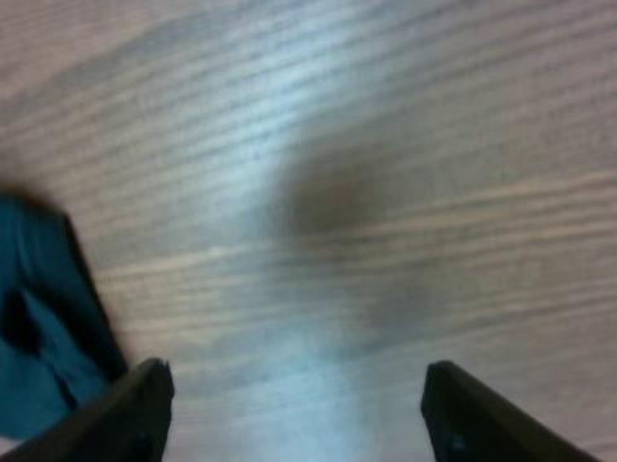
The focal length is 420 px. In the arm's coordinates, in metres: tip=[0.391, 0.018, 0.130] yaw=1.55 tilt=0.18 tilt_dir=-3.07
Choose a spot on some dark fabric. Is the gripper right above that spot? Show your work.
Dark fabric: at (5, 354)
Where the gripper would land: (302, 231)
Error right in the picture ≈ -0.163 m
Error up in the picture ≈ -0.065 m
Picture right, in the arm's axes = (cos(yaw), sin(yaw)) = (cos(1.55), sin(1.55)) = (0.021, 1.000)
Picture up, in the arm's axes = (-sin(yaw), cos(yaw)) = (-1.000, 0.021)
Move = error right × picture right + error up × picture up = -0.163 × (0.021, 1.000) + (-0.065) × (-1.000, 0.021) = (0.062, -0.164) m
Goal = tip + move = (0.391, 0.018) + (0.062, -0.164) = (0.453, -0.146) m
Distance to move = √(0.062² + (-0.164)²) = 0.175 m
Lined up (within 0.02 m)? 0.175 ≥ 0.02, so no
